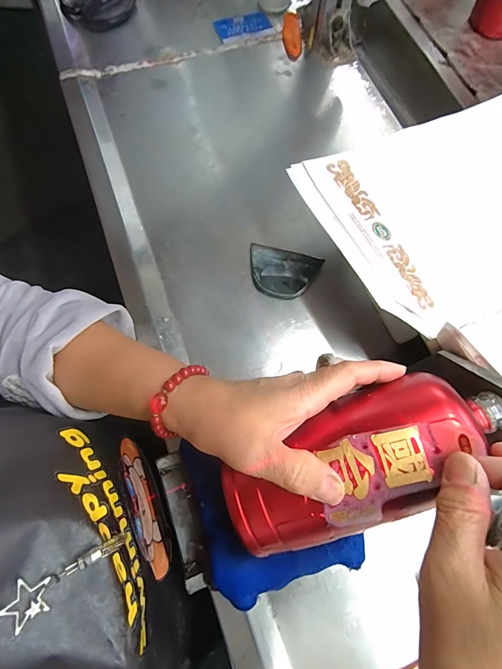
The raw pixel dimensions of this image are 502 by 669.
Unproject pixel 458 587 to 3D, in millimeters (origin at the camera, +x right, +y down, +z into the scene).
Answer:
(91, 111, 144)

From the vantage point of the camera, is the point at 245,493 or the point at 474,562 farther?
the point at 245,493

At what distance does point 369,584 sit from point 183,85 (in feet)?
2.086

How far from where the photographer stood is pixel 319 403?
210mm

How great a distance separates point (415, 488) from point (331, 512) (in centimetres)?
5.0

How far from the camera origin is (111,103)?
457 mm

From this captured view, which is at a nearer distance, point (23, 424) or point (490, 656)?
point (490, 656)

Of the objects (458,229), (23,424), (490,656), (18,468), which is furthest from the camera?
(458,229)

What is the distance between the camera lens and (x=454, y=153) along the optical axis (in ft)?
1.207

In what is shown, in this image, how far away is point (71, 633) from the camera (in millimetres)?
160

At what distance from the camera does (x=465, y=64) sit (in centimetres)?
47.1

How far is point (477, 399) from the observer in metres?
0.226

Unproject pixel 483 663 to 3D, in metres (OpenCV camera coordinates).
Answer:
(0.092, 0.130, 0.129)

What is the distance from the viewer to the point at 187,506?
290 mm

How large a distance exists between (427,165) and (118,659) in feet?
1.530

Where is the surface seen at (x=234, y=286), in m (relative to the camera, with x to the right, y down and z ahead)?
(-0.018, -0.054, 0.379)

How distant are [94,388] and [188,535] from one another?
0.149 meters

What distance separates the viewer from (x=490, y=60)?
478 millimetres

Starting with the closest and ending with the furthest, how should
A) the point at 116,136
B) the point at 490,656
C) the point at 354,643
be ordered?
the point at 490,656 → the point at 354,643 → the point at 116,136

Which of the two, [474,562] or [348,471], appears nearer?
[474,562]

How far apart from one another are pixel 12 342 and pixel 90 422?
0.086m

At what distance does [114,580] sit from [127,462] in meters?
0.130

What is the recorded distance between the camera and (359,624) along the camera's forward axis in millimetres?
278
